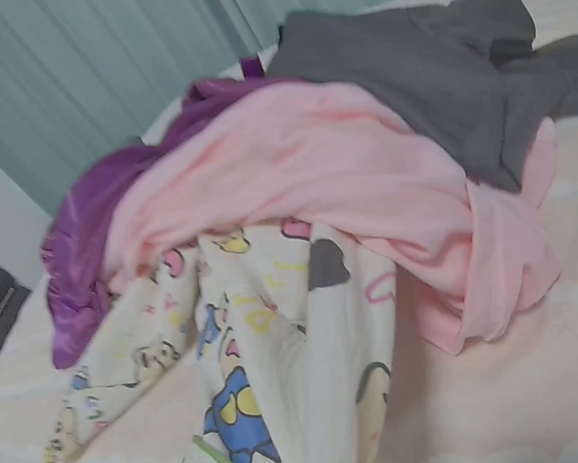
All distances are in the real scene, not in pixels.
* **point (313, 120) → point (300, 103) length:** 0.02 meters
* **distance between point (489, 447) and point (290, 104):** 0.20 meters
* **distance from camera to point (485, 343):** 0.13 meters
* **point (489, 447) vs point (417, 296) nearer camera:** Point (489, 447)
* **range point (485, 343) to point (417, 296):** 0.04 meters
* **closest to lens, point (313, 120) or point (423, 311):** Point (423, 311)
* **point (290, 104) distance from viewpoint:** 0.21 meters
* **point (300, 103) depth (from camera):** 0.21 meters
